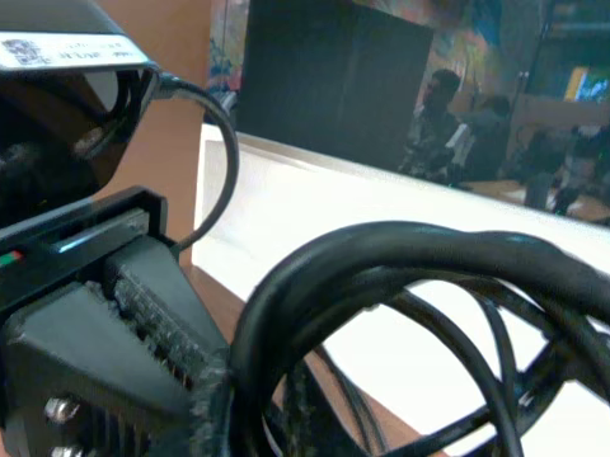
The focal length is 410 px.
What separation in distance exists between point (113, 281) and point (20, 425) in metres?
0.044

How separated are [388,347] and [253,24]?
84.1 centimetres

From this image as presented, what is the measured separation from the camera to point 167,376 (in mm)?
98

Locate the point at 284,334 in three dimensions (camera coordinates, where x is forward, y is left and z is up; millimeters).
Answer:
(87, 5, -22)

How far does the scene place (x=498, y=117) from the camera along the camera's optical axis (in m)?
0.675

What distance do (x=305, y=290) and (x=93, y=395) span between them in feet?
0.181

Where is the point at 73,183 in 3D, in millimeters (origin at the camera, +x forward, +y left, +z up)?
(99, 58, 11)

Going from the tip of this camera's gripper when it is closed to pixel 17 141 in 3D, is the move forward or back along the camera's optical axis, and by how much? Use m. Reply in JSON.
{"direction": "back", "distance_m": 0.023}

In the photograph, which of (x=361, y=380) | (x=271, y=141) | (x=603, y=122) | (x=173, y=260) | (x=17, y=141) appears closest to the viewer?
(x=17, y=141)

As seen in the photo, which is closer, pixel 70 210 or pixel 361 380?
pixel 70 210

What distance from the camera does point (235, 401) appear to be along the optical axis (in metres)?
0.069

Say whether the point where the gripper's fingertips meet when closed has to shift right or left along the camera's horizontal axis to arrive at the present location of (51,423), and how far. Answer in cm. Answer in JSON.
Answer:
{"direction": "left", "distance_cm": 5.5}

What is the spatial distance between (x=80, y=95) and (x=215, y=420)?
64mm

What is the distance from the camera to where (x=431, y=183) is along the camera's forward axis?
698 mm

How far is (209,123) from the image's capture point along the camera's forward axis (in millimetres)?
1057

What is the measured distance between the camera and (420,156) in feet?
2.521

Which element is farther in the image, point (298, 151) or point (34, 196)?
point (298, 151)

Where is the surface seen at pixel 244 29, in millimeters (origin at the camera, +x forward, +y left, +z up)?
(1046, 156, 512)

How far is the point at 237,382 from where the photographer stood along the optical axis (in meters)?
0.079

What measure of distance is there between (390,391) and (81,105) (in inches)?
29.50

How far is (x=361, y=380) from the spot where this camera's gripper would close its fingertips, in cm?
73.5

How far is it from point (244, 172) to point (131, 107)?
0.873 meters

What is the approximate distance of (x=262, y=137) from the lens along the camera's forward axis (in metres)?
1.023

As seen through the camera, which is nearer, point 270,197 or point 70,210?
point 70,210

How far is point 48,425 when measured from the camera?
0.099 meters

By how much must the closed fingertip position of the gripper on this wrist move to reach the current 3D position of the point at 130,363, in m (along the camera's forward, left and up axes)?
(0.000, 0.033, 0.002)

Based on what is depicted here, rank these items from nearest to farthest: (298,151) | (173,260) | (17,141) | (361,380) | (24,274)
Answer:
(17,141) → (24,274) → (173,260) → (361,380) → (298,151)
